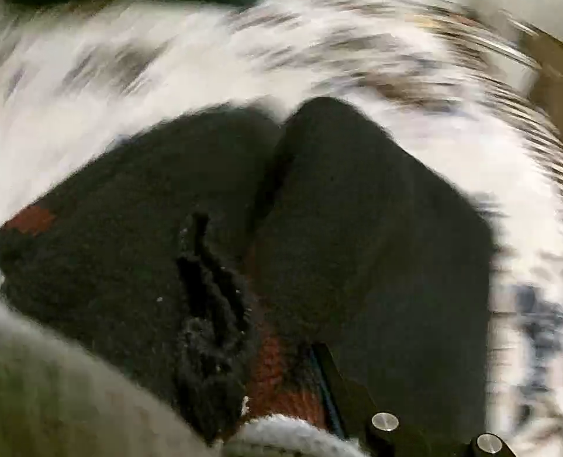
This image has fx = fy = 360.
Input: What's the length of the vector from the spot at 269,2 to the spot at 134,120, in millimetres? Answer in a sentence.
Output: Measured in 3D, the distance from the spot at 269,2 to the spot at 134,120 is 313 millimetres.
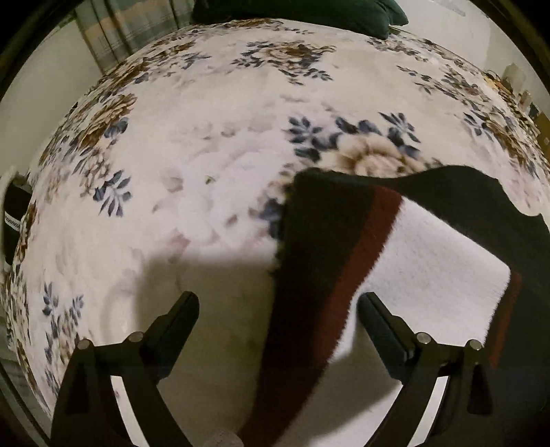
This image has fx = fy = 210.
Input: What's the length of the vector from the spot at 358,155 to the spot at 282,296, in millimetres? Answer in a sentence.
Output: Measured in 3D, the distance from the spot at 358,155 to the spot at 282,296 is 134 millimetres.
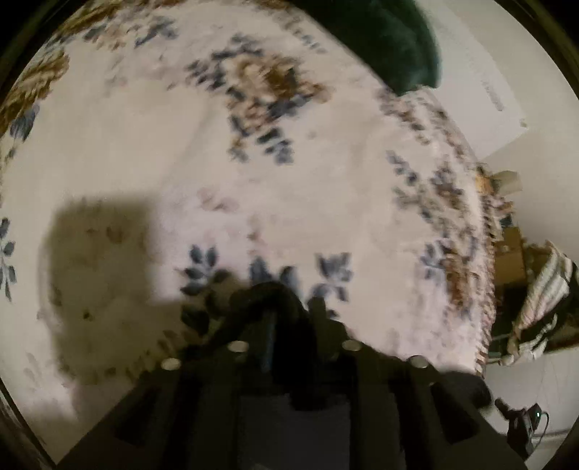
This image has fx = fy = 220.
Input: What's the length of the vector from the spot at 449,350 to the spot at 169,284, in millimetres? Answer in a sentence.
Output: Measured in 3D, the distance from the spot at 449,350 to the spot at 169,284 is 428 millimetres.
